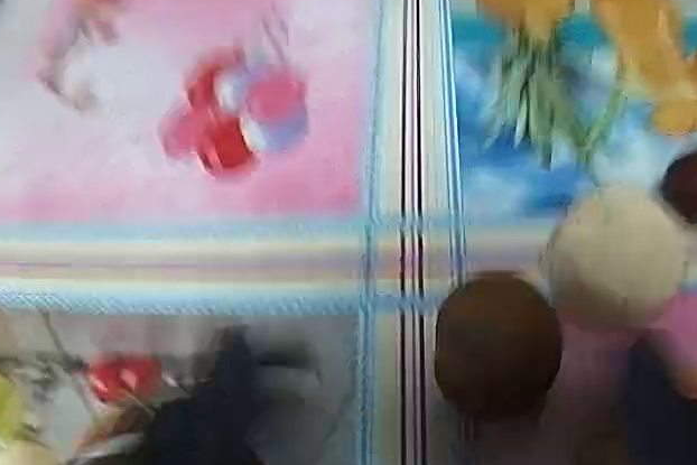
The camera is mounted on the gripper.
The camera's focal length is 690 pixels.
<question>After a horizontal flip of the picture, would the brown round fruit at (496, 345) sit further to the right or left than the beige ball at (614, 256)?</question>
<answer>right</answer>
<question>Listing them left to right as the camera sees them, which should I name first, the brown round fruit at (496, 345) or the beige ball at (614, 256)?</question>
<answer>the brown round fruit</answer>
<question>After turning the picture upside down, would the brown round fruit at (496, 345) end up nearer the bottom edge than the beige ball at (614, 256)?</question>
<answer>no</answer>
